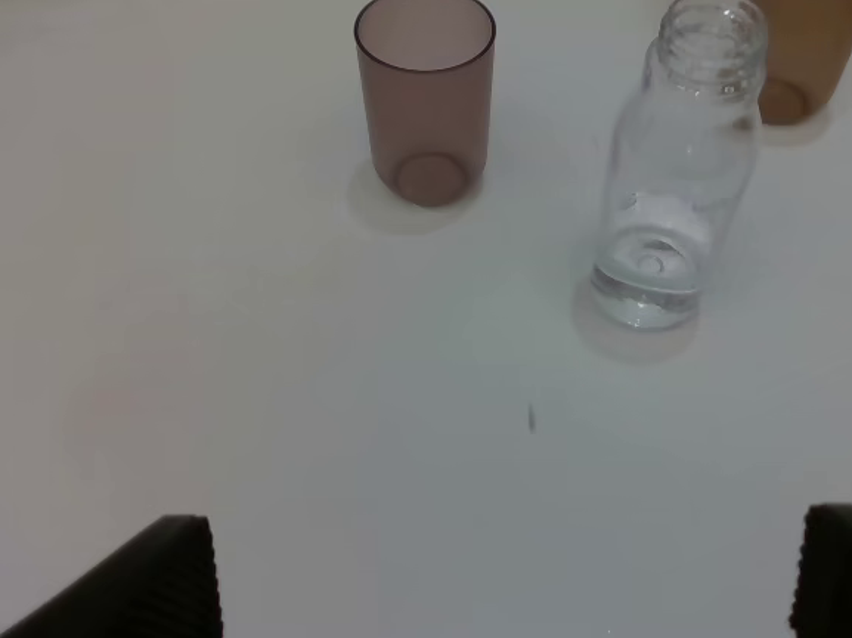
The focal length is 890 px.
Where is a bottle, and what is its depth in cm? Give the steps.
Location: (679, 163)
Opposite edges: (612, 151), (750, 174)
Span in the image = sqrt((750 - 612)**2 + (174 - 151)**2) = 140 px
Actual span ~ 5.7 cm
Depth = focal length * actual span / span in the image = 890 * 5.7 / 140 = 36.2 cm
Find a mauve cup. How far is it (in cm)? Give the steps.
Location: (424, 95)
Opposite edges: (363, 96), (490, 96)
Span in the image = 490 - 363 = 127 px
Actual span ~ 6.2 cm
Depth = focal length * actual span / span in the image = 890 * 6.2 / 127 = 43.4 cm
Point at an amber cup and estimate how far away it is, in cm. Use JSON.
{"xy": [809, 30], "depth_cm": 46.9}
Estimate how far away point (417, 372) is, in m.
0.41
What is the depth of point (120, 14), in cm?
57.3
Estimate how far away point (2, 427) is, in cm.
38.4
